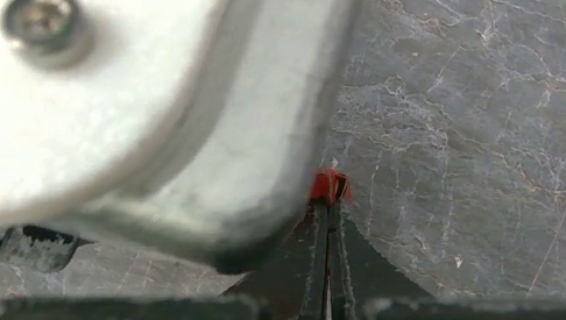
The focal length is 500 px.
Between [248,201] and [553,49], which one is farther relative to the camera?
[553,49]

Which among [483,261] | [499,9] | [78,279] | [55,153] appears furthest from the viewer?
[499,9]

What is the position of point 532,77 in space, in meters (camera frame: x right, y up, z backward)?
(0.129, 0.043, -0.246)

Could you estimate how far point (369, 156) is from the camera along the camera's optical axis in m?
0.242

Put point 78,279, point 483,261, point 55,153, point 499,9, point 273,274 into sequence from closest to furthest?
point 55,153 < point 273,274 < point 483,261 < point 78,279 < point 499,9

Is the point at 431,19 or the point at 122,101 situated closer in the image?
the point at 122,101

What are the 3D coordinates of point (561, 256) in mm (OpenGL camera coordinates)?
(125, -43, -214)

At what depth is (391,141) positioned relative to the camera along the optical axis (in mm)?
244

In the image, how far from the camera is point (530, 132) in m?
0.236

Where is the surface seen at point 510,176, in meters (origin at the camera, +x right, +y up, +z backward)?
(0.109, -0.008, -0.230)

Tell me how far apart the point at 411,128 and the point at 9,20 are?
0.225m

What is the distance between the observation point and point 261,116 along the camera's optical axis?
0.134 ft

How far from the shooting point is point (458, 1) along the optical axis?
26.7cm

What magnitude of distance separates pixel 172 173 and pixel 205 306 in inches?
0.40

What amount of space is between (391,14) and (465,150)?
8.7 centimetres

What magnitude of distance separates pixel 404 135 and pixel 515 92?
62mm

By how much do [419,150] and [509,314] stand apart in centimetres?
21.5

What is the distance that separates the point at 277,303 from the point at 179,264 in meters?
0.168

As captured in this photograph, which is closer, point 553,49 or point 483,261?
point 483,261

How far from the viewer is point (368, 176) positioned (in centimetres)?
23.9

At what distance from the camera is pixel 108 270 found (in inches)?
9.44

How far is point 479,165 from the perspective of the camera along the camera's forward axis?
0.766 feet

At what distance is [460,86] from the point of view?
0.249 metres
